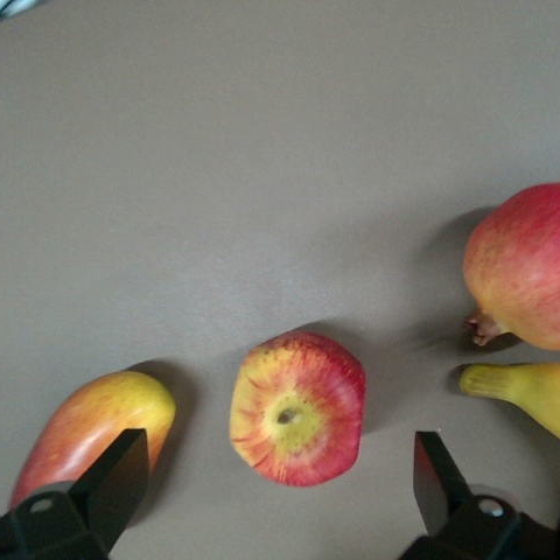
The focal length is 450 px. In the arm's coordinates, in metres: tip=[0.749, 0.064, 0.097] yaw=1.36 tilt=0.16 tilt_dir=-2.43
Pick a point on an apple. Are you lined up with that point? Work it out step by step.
Apple: pixel (296, 406)
Going straight down, the gripper lands at: (297, 425)
Gap right in the picture ≈ -0.001 m
Gap up in the picture ≈ 0.008 m
Picture right, in the arm's axes = (cos(yaw), sin(yaw)) = (cos(1.36), sin(1.36)) = (0.209, 0.978)
Picture up, in the arm's axes = (-sin(yaw), cos(yaw)) = (-0.978, 0.209)
Move = gap right × picture right + gap up × picture up = -0.001 × (0.209, 0.978) + 0.008 × (-0.978, 0.209) = (-0.008, 0.001) m
New position = tip + move = (0.749, 0.064) + (-0.008, 0.001) = (0.741, 0.065) m
Distance to move = √((-0.008)² + 0.001²) = 0.008 m
Lined up (within 0.02 m)? 0.008 < 0.02, so yes
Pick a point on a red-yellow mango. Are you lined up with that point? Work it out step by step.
Red-yellow mango: pixel (90, 433)
Going straight down, the gripper lands at: (297, 425)
Gap right in the picture ≈ -0.110 m
Gap up in the picture ≈ -0.011 m
Picture right, in the arm's axes = (cos(yaw), sin(yaw)) = (cos(1.36), sin(1.36)) = (0.209, 0.978)
Picture up, in the arm's axes = (-sin(yaw), cos(yaw)) = (-0.978, 0.209)
Move = gap right × picture right + gap up × picture up = -0.110 × (0.209, 0.978) + (-0.011) × (-0.978, 0.209) = (-0.012, -0.110) m
New position = tip + move = (0.749, 0.064) + (-0.012, -0.110) = (0.737, -0.046) m
Distance to move = √((-0.012)² + (-0.110)²) = 0.111 m
Lined up (within 0.02 m)? 0.111 ≥ 0.02, so no
